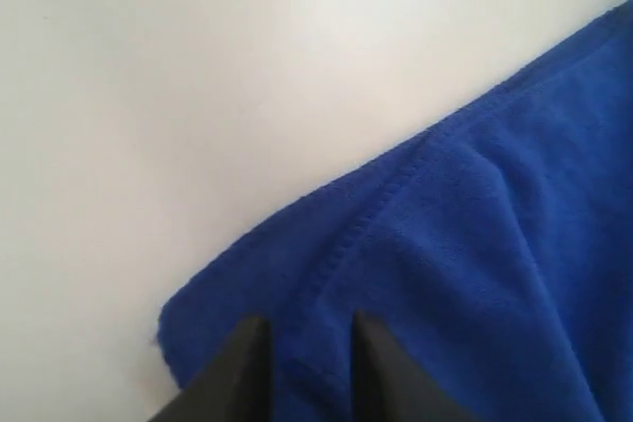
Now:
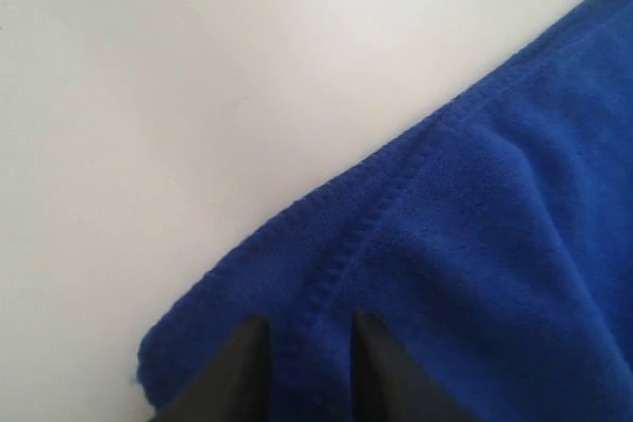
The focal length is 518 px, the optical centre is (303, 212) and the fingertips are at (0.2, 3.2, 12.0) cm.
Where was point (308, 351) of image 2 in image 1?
[308, 326]
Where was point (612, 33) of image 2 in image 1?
[581, 73]
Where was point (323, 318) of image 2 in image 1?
[322, 298]
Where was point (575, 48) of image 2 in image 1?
[549, 84]
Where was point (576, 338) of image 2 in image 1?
[535, 329]
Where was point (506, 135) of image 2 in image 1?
[486, 154]
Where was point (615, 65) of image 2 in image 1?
[582, 102]
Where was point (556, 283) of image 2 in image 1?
[521, 283]
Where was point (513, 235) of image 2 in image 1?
[487, 241]
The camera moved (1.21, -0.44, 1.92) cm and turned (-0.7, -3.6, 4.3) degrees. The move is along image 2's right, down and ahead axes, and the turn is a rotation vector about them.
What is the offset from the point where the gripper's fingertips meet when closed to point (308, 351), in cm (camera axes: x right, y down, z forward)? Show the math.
In image 1: (308, 326)
Lens distortion: small
With the camera's turn undone = (308, 326) rotated by (0.7, 3.6, -4.3) degrees = (349, 318)
Disparity in x = 349 - 308 = 41 px
Pixels from centre = 349 - 303 = 46 px
Depth = (focal length × move right - pixels from centre × move ahead) / disparity = (518 × 1.21 - 46 × 1.92) / 41 = (626.78 - 88.32) / 41 = 538.46 / 41 = 13.1 cm
Right of the camera = (x - centre x) × depth / focal length = (308 - 303) × 13.1 / 518 = 0.1 cm
Down from the camera = (y - centre y) × depth / focal length = (351 - 212) × 13.1 / 518 = 3.5 cm
Offset = (right, down, depth) - fingertips = (0.1, 3.5, 13.1) - (0.2, 3.2, 12.0) = (-0.1, 0.3, 1.1) cm
Between the fingers? maybe
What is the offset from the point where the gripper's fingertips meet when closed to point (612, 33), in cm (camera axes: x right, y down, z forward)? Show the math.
In image 1: (581, 73)
Lens distortion: small
With the camera's turn undone = (581, 73) rotated by (0.7, 3.6, -4.3) degrees = (613, 38)
Disparity in y = 38 - 33 = 5 px, too small to triangulate
Depth by eye ≈ 19.2 cm
Right of the camera ≈ 11.3 cm
Down from the camera ≈ -6.6 cm
Offset = (right, down, depth) - fingertips = (11.3, -6.6, 19.2) - (0.2, 3.2, 12.0) = (11.1, -9.8, 7.2) cm
Between the fingers? no
